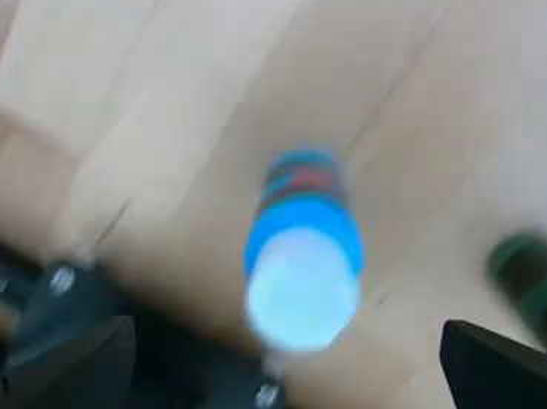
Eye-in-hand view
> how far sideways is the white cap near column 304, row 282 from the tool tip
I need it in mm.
5 millimetres to the right
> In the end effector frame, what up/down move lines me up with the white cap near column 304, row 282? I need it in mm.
9 millimetres up
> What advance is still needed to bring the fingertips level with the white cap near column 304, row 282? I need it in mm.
11 millimetres
